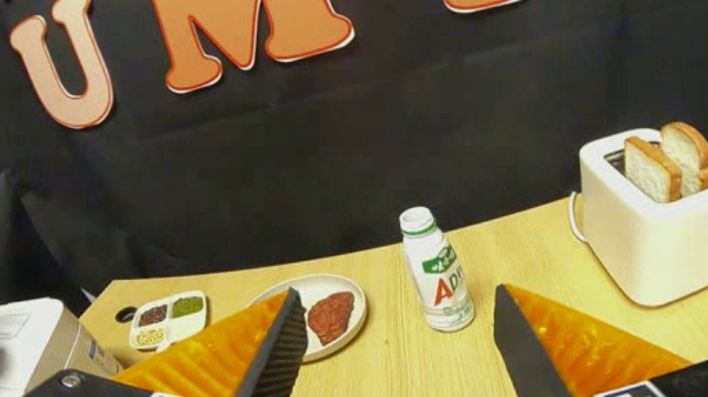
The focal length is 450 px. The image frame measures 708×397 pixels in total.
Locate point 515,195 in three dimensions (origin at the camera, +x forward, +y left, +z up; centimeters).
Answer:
(79.3, -29.9, -0.2)

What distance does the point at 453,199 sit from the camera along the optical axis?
81.1 centimetres

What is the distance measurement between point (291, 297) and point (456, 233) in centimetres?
63.6

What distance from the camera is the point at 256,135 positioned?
796mm

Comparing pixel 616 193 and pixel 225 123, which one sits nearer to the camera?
pixel 616 193

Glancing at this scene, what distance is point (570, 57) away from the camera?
2.113ft

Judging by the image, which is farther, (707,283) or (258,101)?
(258,101)

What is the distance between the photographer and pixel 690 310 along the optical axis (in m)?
0.39

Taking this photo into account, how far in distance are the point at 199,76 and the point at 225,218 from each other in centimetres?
33.6

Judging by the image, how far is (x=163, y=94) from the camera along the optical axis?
77.9 cm

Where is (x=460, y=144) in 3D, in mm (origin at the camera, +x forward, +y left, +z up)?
(753, -186, 105)

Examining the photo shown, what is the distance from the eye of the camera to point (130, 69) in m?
0.76

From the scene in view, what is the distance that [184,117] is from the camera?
798 millimetres

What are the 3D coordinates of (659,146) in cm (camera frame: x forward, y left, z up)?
(43.4, -36.0, 4.9)

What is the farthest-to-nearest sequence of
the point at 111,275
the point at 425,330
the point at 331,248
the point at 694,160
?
the point at 111,275 > the point at 331,248 > the point at 425,330 > the point at 694,160

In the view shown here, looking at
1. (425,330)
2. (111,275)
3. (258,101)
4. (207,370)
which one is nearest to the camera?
(207,370)

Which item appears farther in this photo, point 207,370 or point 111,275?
point 111,275

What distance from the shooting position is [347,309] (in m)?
0.64

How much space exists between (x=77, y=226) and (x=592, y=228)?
3.752 ft

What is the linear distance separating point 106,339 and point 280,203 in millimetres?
501

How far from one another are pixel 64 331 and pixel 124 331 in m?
0.32

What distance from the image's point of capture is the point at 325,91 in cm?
73.4

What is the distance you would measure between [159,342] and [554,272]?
646mm
